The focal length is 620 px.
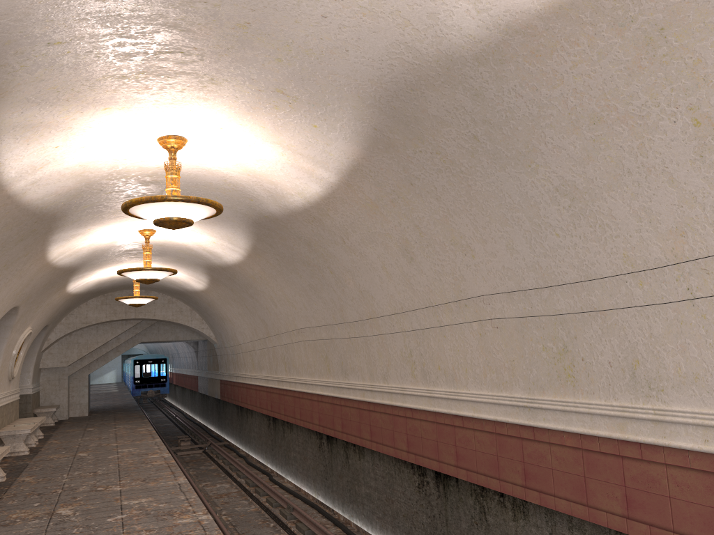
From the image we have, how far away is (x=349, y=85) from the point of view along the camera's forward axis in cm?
487

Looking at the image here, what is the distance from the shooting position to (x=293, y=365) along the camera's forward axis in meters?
12.5

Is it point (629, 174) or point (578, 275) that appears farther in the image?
point (578, 275)

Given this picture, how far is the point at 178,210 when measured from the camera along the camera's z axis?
6084mm

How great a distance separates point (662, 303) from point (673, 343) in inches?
11.3

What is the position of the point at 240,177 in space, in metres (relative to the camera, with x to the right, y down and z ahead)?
(-1.43, -1.10, 7.58)

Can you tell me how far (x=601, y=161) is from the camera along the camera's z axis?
13.1 ft

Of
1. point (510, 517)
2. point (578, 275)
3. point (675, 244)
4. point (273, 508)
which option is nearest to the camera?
point (675, 244)

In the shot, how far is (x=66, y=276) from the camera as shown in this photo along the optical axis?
12799 mm

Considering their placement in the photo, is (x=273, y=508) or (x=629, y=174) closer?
(x=629, y=174)

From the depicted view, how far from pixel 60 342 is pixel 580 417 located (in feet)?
60.5

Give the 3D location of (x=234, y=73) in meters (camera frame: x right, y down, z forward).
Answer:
(-0.99, -1.57, 5.01)

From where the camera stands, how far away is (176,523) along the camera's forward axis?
6.58m

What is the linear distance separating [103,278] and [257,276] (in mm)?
6106

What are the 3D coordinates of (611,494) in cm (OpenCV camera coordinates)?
(190, 170, 463)

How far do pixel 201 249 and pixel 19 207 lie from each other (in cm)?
534

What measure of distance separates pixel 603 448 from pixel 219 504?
9.39m

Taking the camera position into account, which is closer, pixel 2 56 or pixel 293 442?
pixel 2 56

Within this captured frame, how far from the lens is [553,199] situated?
4532 mm

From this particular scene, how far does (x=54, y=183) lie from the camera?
22.3ft

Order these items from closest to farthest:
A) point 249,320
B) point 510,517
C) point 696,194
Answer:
point 696,194 → point 510,517 → point 249,320

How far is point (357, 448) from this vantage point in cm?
966

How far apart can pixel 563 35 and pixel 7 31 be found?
3.25 metres
